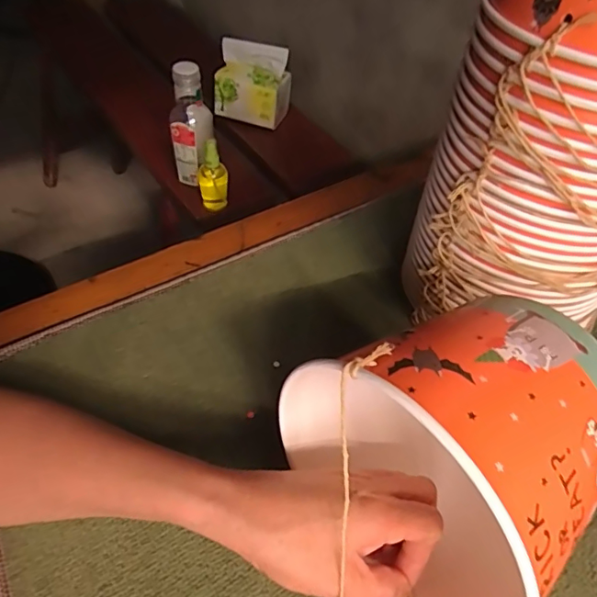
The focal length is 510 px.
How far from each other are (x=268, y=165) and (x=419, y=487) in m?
0.852

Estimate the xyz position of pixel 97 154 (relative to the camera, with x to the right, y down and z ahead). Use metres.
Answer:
(-0.641, -0.459, 1.635)

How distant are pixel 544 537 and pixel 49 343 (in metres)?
0.371

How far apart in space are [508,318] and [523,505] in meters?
0.108

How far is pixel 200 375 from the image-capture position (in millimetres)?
403

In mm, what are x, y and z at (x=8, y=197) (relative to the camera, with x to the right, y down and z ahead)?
(-855, -297, 1511)

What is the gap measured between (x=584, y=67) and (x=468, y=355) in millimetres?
161

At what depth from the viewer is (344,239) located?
511 mm

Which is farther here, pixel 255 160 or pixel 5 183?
pixel 5 183

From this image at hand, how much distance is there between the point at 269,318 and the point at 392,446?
0.150 m

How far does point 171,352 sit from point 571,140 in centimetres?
31.5

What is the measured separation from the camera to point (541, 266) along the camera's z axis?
0.350 m

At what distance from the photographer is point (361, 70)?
3.534ft

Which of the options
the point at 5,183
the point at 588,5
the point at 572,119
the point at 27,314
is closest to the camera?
the point at 588,5

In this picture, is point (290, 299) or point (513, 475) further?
point (290, 299)

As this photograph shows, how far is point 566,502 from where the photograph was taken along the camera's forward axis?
22.4 centimetres

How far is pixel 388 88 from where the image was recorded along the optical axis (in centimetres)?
106.7

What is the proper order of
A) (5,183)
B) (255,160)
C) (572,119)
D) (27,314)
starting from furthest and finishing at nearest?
(5,183) → (255,160) → (27,314) → (572,119)

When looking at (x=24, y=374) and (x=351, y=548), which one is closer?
(x=351, y=548)

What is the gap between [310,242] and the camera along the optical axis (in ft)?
1.647

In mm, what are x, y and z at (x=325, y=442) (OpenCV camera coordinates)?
(18, 95, 339)

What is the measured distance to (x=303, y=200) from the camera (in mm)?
555

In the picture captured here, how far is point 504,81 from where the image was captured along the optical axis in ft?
0.955
